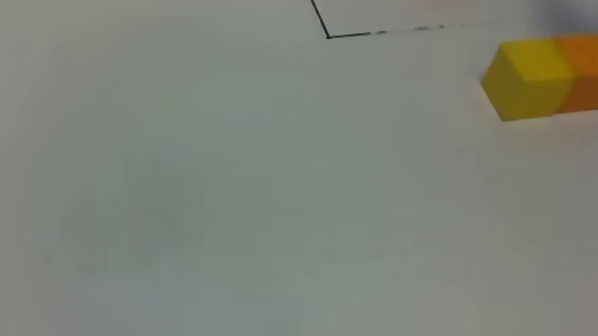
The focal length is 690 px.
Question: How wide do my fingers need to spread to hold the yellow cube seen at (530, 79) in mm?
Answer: 63 mm.

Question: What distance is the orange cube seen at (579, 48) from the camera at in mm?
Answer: 492 mm.

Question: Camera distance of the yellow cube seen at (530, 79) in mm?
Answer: 474 mm.

